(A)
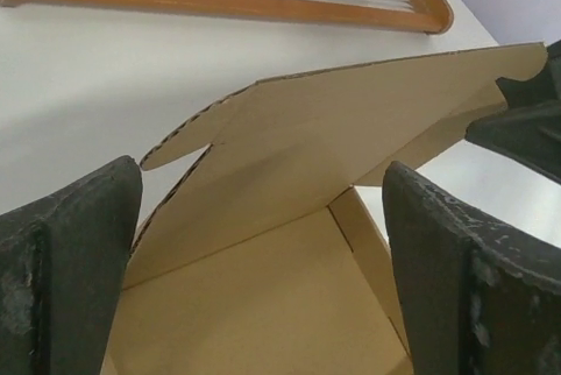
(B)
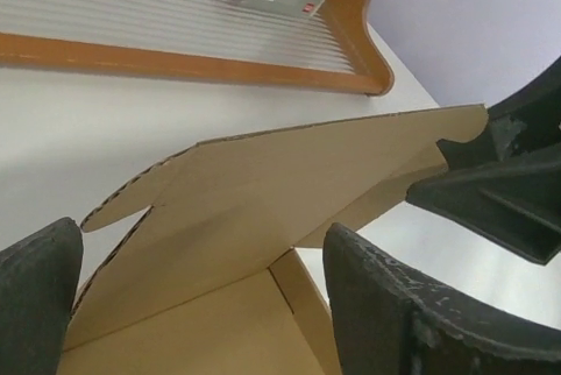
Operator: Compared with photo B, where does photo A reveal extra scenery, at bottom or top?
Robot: bottom
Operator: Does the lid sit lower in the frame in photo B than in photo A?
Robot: yes
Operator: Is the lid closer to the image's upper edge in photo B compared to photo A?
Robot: no
